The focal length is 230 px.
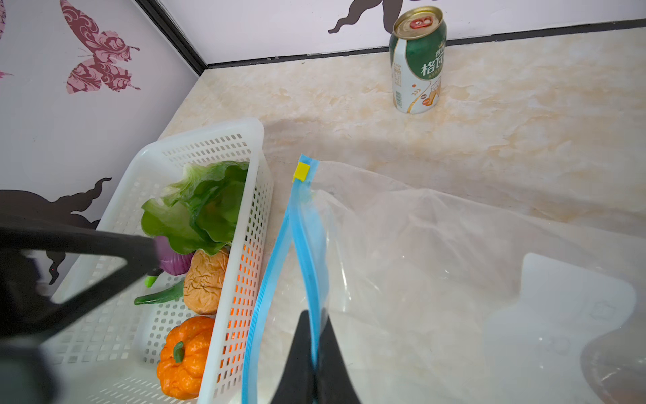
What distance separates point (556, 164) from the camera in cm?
25.3

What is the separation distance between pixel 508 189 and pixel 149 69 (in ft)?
2.70

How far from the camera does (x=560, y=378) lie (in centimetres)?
18.4

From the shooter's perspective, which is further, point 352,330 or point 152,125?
point 152,125

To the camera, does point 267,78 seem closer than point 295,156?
No

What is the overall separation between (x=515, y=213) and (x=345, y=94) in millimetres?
307

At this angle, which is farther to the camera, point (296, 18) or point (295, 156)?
point (296, 18)

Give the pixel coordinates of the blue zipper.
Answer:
(303, 238)

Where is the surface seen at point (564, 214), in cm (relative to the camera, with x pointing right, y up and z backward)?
(25.7, -2.2, -23.2)

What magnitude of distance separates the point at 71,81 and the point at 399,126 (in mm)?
697

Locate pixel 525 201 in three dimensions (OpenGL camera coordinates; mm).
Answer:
(233, -10, -249)

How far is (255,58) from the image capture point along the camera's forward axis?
2.058 feet

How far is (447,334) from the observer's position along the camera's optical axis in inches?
8.73

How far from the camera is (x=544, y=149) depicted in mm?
264

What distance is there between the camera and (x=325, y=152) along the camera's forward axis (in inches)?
14.93

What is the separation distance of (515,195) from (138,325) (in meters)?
0.53

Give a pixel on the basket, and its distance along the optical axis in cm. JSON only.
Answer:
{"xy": [209, 135], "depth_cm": 34.6}

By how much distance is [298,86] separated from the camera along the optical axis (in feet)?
1.58

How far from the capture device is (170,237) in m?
0.26
